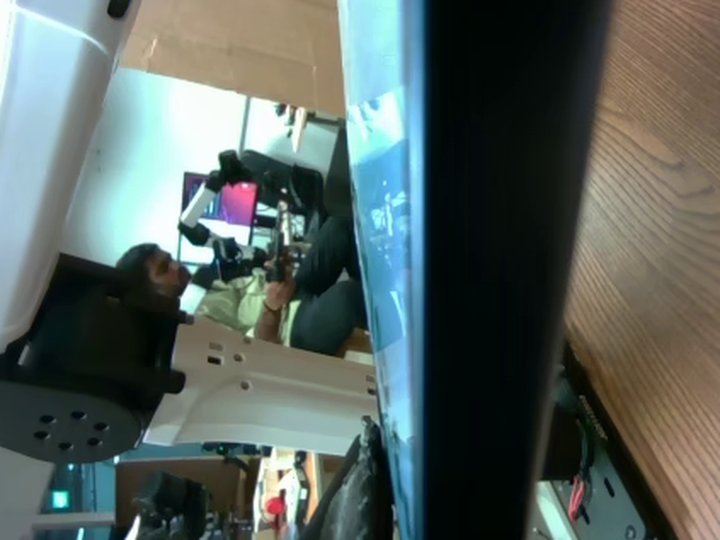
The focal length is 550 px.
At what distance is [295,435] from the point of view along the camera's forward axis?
0.34m

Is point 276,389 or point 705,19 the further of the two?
point 705,19

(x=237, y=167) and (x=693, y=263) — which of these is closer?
(x=693, y=263)

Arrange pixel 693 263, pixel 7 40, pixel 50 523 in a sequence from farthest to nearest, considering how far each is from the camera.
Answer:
1. pixel 50 523
2. pixel 693 263
3. pixel 7 40

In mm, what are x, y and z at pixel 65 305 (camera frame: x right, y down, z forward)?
(-146, 18, 293)

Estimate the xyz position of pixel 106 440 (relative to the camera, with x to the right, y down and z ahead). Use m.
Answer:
(-0.129, 0.087, 0.300)

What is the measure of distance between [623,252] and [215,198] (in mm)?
2703

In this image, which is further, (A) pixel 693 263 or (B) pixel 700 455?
(A) pixel 693 263

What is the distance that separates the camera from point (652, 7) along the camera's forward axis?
45.7 cm

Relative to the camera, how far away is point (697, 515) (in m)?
0.36

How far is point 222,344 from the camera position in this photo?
33.5cm

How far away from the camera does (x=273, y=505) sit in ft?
7.09

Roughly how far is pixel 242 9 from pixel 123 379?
1.985 ft

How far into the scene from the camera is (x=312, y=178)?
361.3 cm

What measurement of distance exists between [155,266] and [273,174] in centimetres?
284.1

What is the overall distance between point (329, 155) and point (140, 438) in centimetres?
352.6

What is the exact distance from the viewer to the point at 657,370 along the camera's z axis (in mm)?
409

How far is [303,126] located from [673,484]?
3.48 metres

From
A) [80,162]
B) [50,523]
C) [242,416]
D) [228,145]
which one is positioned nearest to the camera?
[80,162]

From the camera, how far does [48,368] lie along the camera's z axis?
27.5cm

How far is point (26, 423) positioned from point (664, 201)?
1.469 ft

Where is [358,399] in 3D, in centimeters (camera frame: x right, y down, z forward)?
(0.0, 8.1, 35.2)

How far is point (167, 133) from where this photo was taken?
3.65 m
